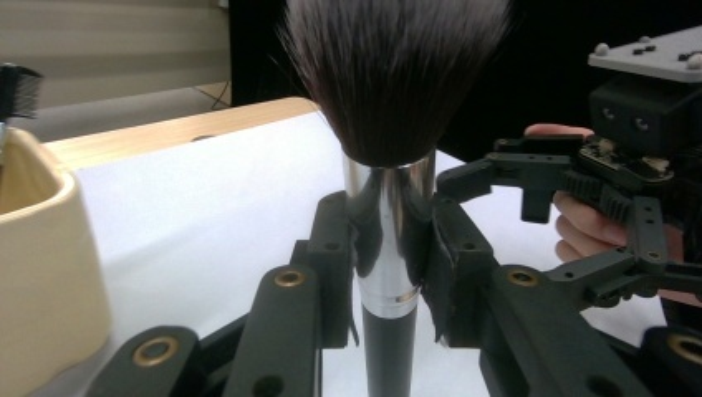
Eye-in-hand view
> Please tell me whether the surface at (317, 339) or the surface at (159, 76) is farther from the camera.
the surface at (159, 76)
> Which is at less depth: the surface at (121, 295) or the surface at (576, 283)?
the surface at (576, 283)
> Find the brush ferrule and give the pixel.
(389, 224)
